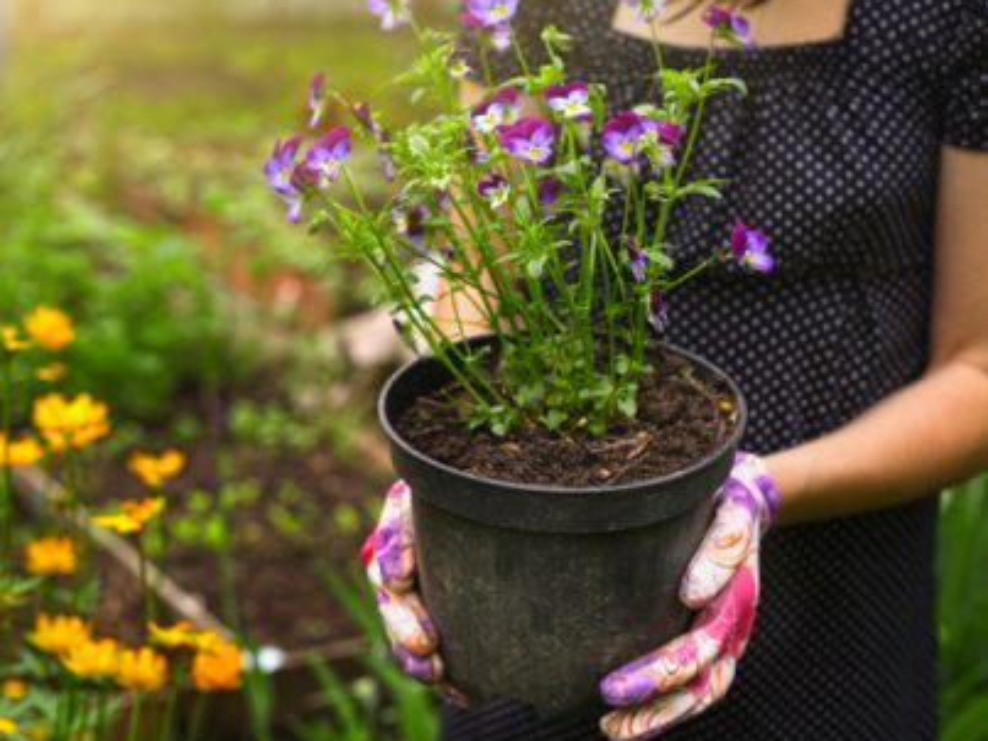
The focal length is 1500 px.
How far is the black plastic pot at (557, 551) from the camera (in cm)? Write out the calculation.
Edge pixels: (377, 413), (745, 413)
Physical span ≈ 26.4 cm
Apparent span = 745 − 377 = 368 px
Distance = focal length × physical span ÷ apparent span = 1500 × 26.4 ÷ 368 = 107.6 cm
